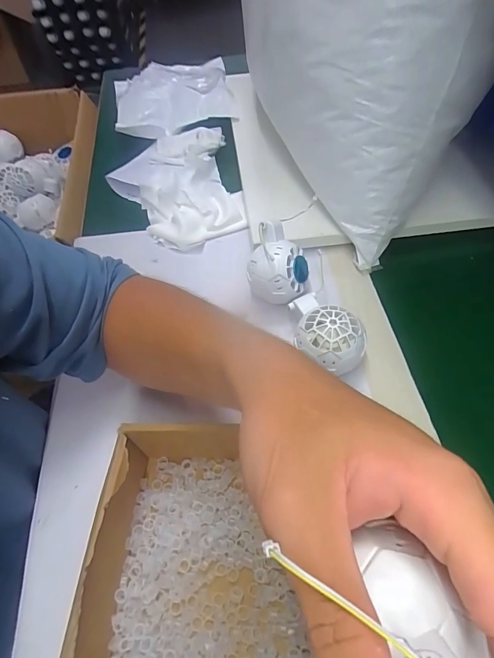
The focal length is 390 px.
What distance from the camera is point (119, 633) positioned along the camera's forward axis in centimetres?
26.7

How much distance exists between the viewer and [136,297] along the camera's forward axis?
11.37 inches

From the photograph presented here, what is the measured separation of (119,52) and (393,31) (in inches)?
100.68

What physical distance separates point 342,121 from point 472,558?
366 mm

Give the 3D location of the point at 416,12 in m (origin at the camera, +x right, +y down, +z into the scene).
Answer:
(0.131, -0.244, 0.301)

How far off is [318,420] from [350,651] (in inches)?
2.49

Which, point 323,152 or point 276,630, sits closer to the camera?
point 276,630

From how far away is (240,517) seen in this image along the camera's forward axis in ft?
0.985

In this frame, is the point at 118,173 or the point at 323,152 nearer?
the point at 323,152

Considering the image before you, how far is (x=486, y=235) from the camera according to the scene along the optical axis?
1.466 ft

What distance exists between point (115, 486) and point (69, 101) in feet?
2.347

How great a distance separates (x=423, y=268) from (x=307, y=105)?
21.8cm

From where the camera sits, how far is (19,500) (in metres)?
0.322

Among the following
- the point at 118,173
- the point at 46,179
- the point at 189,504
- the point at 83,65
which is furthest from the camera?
the point at 83,65

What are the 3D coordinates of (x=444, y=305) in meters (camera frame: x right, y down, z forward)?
(0.237, -0.029, 0.466)

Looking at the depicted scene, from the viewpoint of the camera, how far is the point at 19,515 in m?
0.326

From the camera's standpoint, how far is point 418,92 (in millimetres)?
341

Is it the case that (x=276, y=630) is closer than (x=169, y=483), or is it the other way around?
(x=276, y=630)

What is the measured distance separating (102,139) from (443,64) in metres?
0.502

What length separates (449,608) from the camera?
4.56 inches

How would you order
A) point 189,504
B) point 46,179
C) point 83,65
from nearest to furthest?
1. point 189,504
2. point 46,179
3. point 83,65

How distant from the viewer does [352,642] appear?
0.099 m

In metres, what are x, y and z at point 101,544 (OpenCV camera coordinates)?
(-0.111, 0.164, 0.297)
